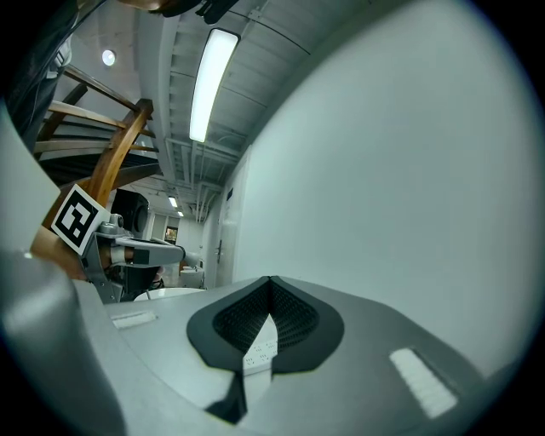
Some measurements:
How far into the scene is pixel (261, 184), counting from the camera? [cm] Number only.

82.0

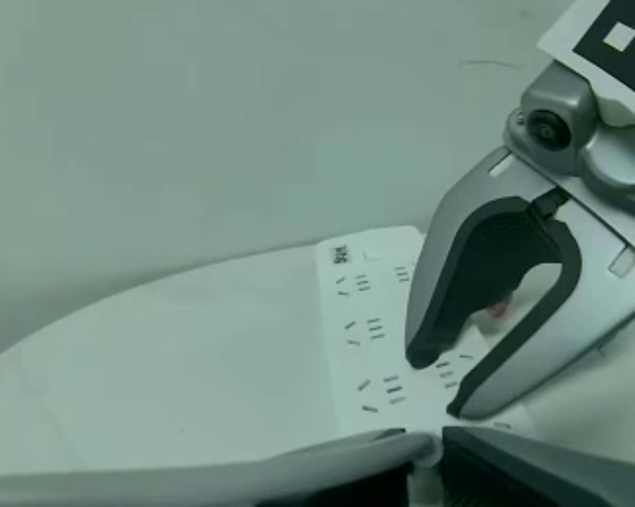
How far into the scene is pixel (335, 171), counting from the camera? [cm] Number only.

27.1

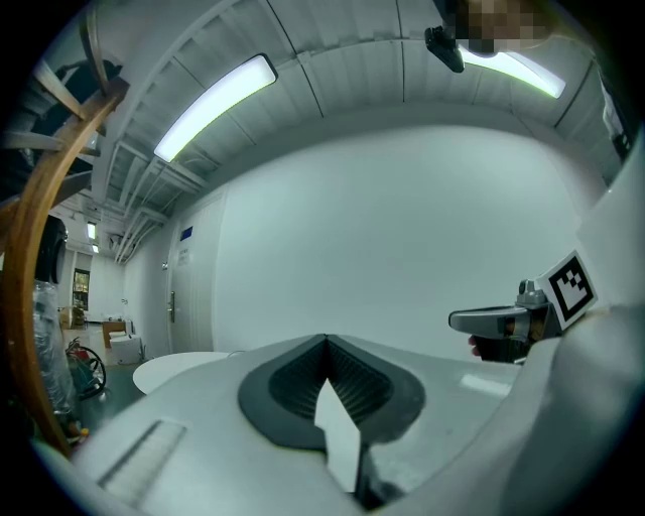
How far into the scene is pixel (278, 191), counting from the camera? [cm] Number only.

93.2

